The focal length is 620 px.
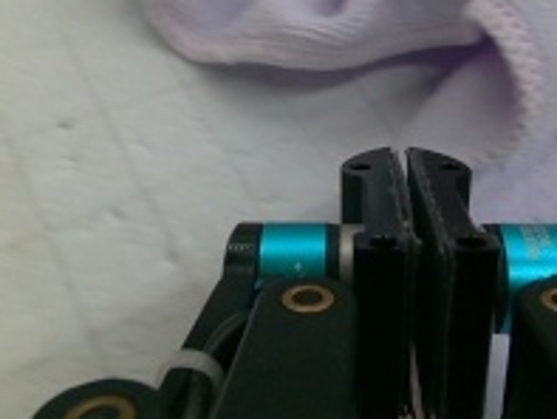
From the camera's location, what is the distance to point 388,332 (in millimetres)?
79

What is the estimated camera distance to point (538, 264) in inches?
3.05

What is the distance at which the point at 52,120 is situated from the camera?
0.138m

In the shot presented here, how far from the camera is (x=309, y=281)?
7.5cm

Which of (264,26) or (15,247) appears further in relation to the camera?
(264,26)

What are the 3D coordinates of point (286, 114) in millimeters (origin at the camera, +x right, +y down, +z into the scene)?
(2, -23, 146)

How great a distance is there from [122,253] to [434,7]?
0.282 feet

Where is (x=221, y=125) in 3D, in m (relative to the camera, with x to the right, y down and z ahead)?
(-0.013, -0.019, 0.142)

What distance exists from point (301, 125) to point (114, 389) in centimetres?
9.4

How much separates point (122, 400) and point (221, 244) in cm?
6.7

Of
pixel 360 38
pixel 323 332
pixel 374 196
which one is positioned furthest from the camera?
pixel 360 38

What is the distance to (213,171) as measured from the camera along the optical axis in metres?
0.136

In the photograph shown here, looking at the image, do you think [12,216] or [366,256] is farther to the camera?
[12,216]

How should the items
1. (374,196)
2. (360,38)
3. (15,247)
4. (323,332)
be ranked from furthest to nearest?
(360,38), (15,247), (374,196), (323,332)

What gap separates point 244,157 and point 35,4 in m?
0.067

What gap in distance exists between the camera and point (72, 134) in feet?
0.448

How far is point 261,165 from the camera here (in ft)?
0.453

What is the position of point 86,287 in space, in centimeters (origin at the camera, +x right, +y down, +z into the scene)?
(-3.5, 1.4, 11.9)

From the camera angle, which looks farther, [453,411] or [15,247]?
[15,247]

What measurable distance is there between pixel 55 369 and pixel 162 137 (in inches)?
2.08

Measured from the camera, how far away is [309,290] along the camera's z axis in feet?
0.241

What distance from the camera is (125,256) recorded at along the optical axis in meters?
0.123

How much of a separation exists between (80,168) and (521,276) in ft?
0.303
